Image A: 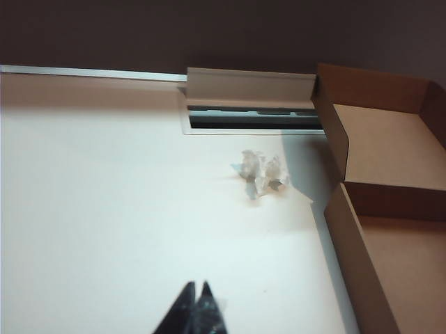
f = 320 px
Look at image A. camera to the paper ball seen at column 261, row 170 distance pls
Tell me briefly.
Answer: It's roughly 44.6cm from the lens.
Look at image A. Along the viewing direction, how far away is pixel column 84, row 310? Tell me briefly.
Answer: I'd say 29.6cm.
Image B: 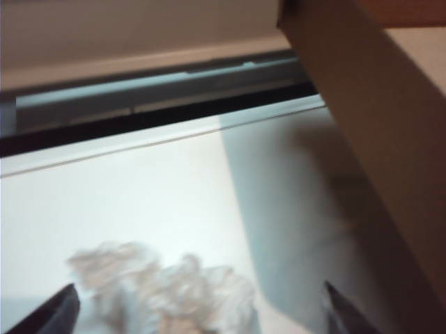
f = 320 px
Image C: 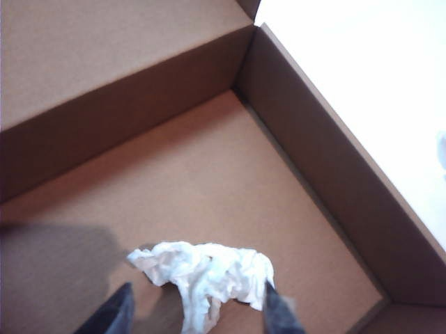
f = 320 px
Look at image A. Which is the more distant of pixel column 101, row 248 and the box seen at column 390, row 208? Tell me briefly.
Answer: The farther one is the box seen at column 390, row 208.
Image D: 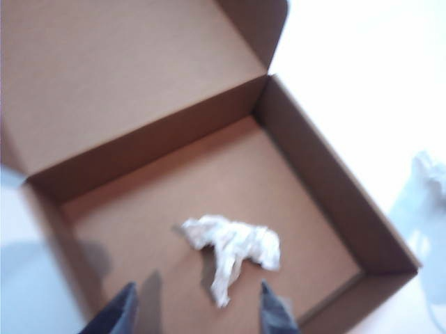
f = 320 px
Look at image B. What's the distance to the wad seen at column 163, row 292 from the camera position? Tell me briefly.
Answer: That's 14.6cm.
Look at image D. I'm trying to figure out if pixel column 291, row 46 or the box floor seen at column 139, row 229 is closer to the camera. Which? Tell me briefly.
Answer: The box floor seen at column 139, row 229, it seems.
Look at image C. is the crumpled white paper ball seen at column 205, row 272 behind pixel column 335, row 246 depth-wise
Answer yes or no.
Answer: no
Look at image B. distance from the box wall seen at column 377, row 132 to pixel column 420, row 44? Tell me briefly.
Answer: Approximately 12.0cm.
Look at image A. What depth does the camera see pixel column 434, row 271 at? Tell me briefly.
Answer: 39.0cm.
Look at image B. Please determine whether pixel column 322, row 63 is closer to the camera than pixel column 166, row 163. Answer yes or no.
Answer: yes
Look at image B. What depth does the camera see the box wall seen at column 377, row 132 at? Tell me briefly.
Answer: Looks like 12.3cm.
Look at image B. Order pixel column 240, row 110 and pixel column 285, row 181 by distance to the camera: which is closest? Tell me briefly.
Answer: Pixel column 285, row 181.
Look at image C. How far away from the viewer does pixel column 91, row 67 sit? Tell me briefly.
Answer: Roughly 15.0cm from the viewpoint.
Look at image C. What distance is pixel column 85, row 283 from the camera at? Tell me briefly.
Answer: Its depth is about 17.4cm.
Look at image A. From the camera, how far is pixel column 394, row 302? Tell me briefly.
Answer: 35.1cm.
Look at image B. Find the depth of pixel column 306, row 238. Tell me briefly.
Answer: Maybe 17.4cm.
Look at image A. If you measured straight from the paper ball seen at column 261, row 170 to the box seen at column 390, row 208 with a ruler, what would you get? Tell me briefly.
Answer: 18.2cm or so.
